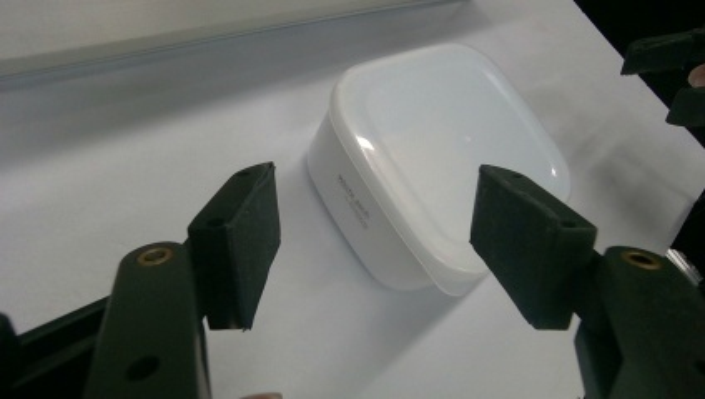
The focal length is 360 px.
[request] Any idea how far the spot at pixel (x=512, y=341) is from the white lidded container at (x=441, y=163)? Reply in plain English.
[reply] Measured in 3D, the distance from the spot at pixel (x=512, y=341) to the white lidded container at (x=441, y=163) is 13.2 cm.
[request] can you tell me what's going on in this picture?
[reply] a closed plastic container with rounded corners sits on a pale surface between the dark jaws of a gripper.
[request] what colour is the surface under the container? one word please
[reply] white
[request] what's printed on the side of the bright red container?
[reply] the container isn't red, it's white, with some small dark lettering on its side.
